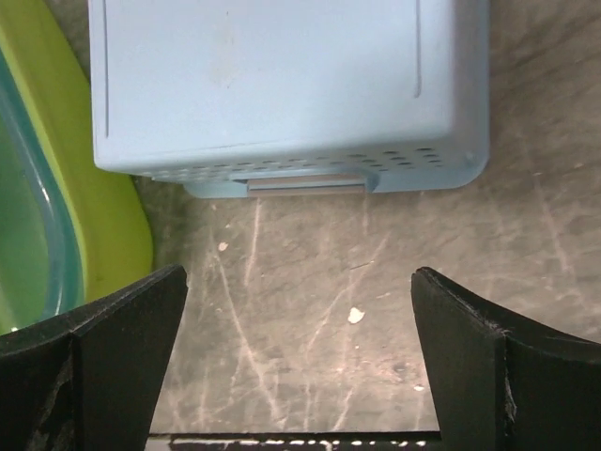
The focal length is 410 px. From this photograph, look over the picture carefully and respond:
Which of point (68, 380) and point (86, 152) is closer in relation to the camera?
point (68, 380)

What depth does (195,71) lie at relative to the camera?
0.20 m

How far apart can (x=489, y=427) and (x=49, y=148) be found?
0.26 meters

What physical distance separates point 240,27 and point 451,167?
0.12m

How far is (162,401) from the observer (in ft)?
1.07

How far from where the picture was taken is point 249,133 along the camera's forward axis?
184 mm

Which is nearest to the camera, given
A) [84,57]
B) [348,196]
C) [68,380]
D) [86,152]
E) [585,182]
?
[68,380]

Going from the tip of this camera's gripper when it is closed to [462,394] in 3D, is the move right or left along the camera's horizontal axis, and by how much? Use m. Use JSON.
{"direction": "right", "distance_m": 0.040}

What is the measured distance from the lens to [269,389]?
0.926ft

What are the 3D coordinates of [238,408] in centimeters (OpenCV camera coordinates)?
(-4.5, 13.2, 29.5)

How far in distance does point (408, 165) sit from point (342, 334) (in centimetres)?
11.5

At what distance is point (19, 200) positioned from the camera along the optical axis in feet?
1.30

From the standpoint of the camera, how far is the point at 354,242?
0.25m

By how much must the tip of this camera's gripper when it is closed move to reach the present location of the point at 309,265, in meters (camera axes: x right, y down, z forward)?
(0.006, 0.008, 0.115)

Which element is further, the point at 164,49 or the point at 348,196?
the point at 348,196

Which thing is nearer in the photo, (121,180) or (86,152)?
(86,152)

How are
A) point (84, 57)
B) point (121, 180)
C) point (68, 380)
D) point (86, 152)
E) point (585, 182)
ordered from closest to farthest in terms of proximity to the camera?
point (68, 380) < point (585, 182) < point (86, 152) < point (121, 180) < point (84, 57)

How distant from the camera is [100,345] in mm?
93

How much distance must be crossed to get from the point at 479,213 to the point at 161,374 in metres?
0.17

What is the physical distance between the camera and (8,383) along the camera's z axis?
2.60 inches

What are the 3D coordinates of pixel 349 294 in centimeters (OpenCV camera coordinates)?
(3.1, 4.3, 25.3)

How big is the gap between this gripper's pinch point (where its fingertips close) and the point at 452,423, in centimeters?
6.9

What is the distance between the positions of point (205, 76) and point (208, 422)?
0.814ft

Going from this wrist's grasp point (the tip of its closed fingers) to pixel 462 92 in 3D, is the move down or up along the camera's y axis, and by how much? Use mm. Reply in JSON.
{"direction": "up", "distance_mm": 68}

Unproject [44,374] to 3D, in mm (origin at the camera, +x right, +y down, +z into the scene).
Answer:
(-46, 27, 75)

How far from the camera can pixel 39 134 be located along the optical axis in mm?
249

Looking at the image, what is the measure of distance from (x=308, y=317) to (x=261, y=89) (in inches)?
5.87
